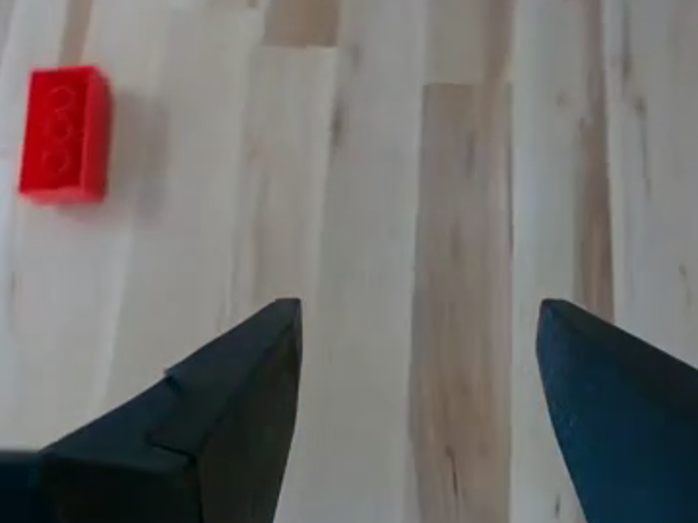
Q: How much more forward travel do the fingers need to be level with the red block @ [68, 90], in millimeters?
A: Approximately 206 mm.
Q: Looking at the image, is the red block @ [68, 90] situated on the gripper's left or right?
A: Left.
